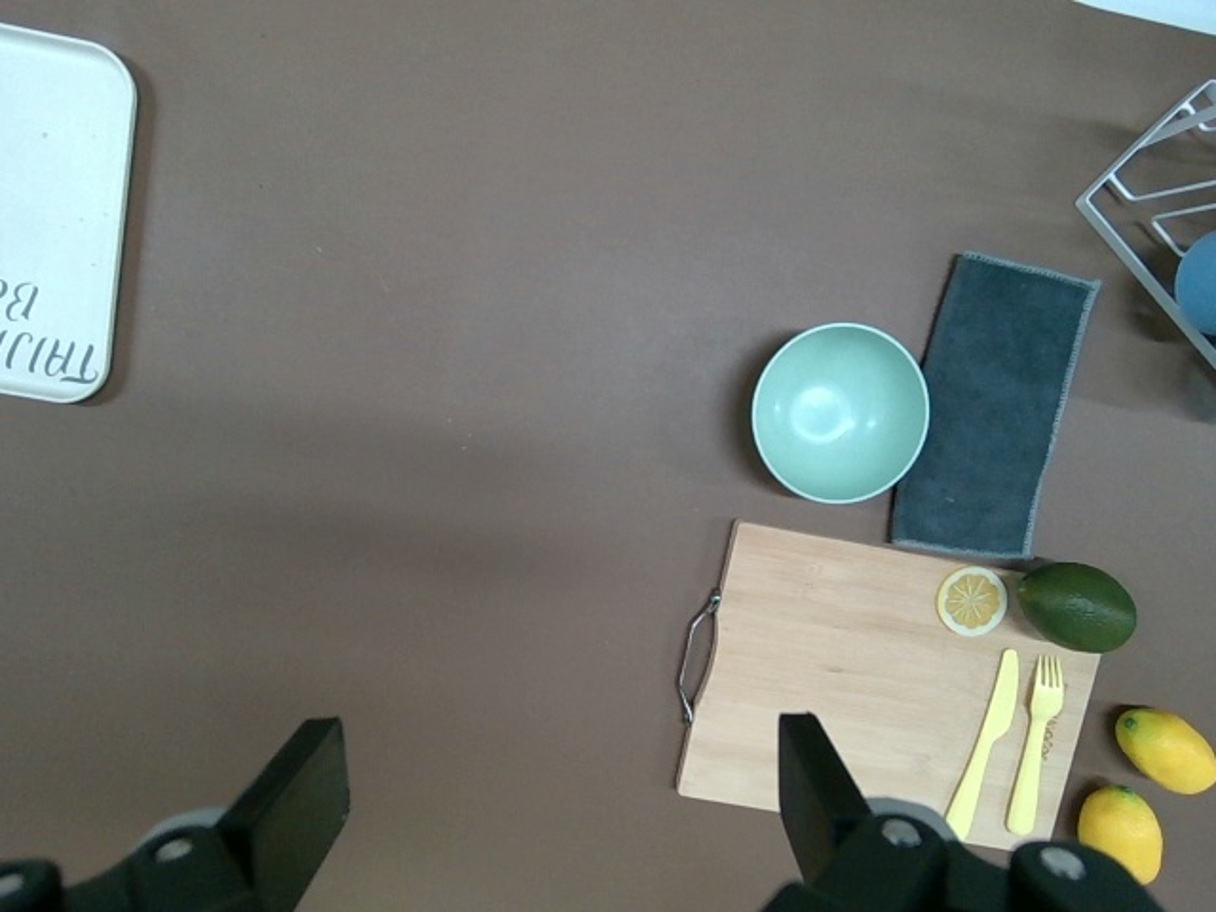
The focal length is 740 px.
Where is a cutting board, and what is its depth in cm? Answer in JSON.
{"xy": [833, 635], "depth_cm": 59.9}
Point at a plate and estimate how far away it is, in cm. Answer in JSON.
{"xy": [65, 90], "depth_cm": 53.7}
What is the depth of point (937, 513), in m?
0.599
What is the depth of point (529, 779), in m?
0.611
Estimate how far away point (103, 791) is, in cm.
59.7
